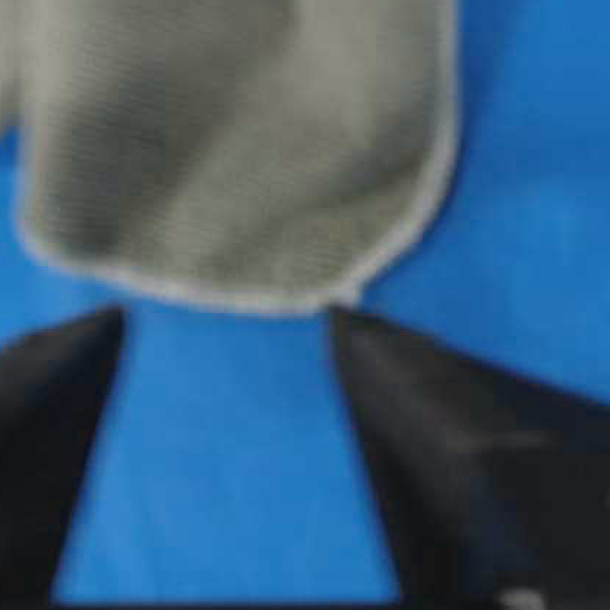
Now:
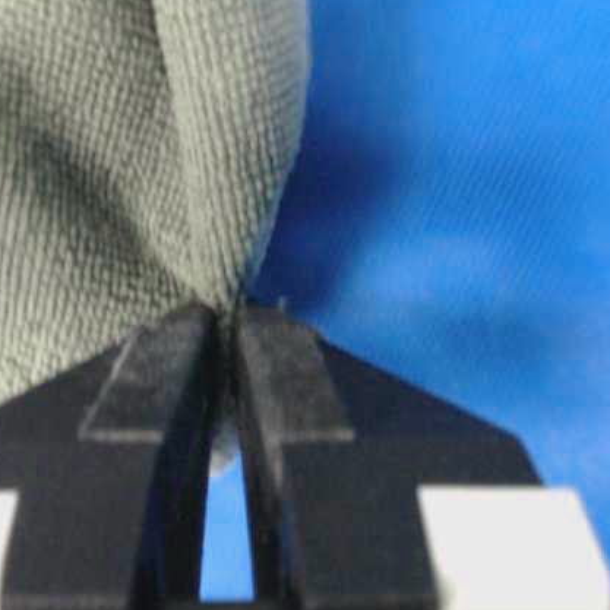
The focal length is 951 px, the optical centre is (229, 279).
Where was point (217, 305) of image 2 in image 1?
moved
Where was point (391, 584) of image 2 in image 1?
on the gripper
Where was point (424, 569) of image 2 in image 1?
on the gripper
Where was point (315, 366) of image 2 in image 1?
on the gripper
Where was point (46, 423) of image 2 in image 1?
on the gripper
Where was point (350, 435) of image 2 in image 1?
on the gripper
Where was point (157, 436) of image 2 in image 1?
on the gripper
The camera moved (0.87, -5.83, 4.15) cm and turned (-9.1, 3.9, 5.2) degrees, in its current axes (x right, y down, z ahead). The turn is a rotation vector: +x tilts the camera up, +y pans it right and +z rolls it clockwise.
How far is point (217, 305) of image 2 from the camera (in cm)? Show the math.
Match in image 1: it moved, so can't triangulate
Estimated depth ≈ 14.8 cm
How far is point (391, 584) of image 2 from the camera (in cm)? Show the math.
Match in image 1: it moves with the camera, so can't triangulate
Estimated depth ≈ 7.7 cm
